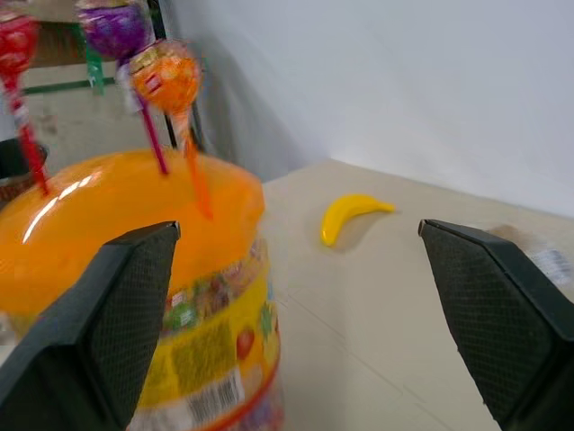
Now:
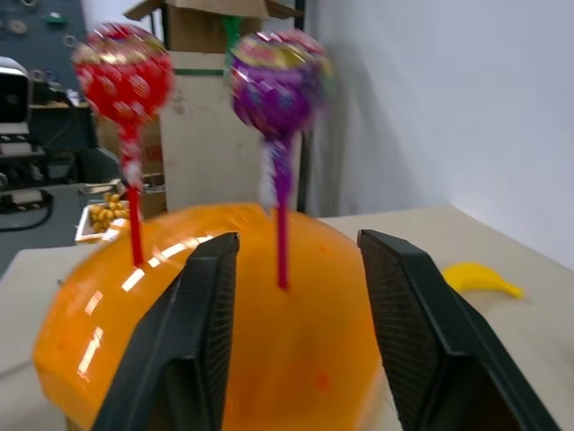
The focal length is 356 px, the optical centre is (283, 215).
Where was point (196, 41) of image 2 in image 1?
[50, 55]
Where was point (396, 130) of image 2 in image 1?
[271, 106]
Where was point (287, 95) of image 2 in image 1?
moved
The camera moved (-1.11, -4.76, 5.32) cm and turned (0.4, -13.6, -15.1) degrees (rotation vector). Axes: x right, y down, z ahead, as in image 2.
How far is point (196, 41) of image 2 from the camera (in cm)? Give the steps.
Match in image 1: (50, 55)
Lens distortion: small
Without the rotation = (50, 55) rotated by (-0.4, 13.6, 15.1) degrees = (198, 35)
Disparity in y = 35 - 41 = -6 px, too small to triangulate
Estimated depth ≈ 87.3 cm
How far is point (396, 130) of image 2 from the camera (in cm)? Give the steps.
Match in image 1: (271, 106)
Lens distortion: small
Without the rotation = (271, 106) rotated by (-0.4, 13.6, 15.1) degrees = (385, 117)
Disparity in y = 117 - 130 = -13 px
Pixels from centre = 117 - 215 = -98 px
Depth = (focal length · move down - pixels from centre · move ahead) / disparity = (356 · (-4.76) - (-98) · 5.32) / (-13) = (-1694.56 - (-521.36)) / (-13) = -1173.2 / (-13) = 90.2 cm
